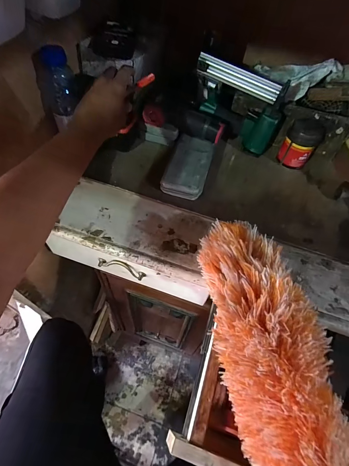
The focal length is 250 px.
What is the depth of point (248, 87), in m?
0.561
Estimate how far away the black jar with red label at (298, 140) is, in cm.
59.4
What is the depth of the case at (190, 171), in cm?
56.9
